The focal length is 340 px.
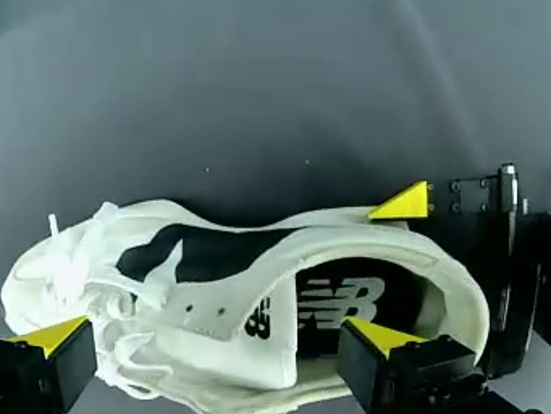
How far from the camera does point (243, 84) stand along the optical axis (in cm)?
21.7

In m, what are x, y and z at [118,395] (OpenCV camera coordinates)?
(-0.122, 0.158, 0.229)

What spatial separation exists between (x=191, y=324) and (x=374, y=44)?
8.27 inches

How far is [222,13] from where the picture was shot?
21.3cm

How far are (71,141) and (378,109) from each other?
0.728ft

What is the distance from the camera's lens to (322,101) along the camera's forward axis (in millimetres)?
217

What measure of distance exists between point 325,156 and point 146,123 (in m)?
0.12

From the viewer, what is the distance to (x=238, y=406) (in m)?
0.13

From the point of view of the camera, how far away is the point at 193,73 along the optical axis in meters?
0.22

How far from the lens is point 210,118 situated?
0.715ft

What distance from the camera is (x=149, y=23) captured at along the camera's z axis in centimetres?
21.3

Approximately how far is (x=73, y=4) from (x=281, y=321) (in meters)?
0.28

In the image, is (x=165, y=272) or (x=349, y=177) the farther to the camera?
(x=349, y=177)

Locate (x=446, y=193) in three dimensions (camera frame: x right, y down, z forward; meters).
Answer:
(0.101, -0.007, 0.182)

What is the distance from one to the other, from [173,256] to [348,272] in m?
0.10

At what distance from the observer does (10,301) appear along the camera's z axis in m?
0.17

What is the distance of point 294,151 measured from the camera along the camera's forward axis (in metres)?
0.22

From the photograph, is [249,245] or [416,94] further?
[416,94]

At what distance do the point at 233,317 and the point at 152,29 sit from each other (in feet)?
0.68

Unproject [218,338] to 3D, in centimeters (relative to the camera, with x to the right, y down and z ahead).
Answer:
(-2.0, 5.0, 12.3)
